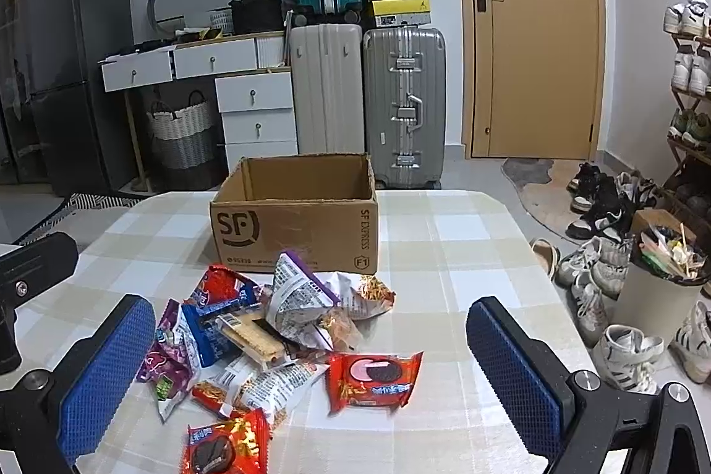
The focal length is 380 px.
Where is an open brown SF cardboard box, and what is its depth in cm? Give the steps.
Location: (297, 215)
Edge pixels: (209, 214), (378, 214)
Apparent span = 378 - 209 = 169 px
True span ≈ 19.8 cm
Depth = focal length · true span / apparent span = 380 · 19.8 / 169 = 44.5 cm
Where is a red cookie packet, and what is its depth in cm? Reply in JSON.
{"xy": [225, 453], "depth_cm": 21.3}
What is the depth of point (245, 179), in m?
0.563
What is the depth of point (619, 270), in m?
0.910
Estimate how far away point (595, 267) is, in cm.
98.4
